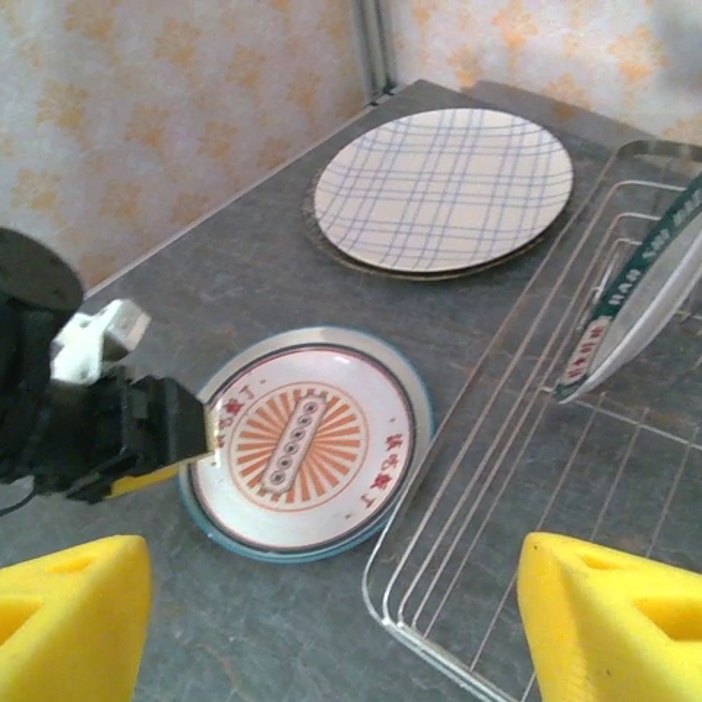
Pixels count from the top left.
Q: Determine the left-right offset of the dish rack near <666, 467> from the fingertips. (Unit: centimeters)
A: right 22.8 centimeters
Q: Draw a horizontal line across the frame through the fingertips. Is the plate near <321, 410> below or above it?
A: above
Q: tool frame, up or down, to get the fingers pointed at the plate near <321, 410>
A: down
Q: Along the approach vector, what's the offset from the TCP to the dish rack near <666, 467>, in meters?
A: about 0.245 meters
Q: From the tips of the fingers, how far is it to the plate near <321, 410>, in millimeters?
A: about 368 millimeters
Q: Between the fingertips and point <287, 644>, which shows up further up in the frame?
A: the fingertips
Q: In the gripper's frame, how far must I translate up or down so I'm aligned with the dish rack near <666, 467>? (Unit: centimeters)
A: down 17.2 centimeters
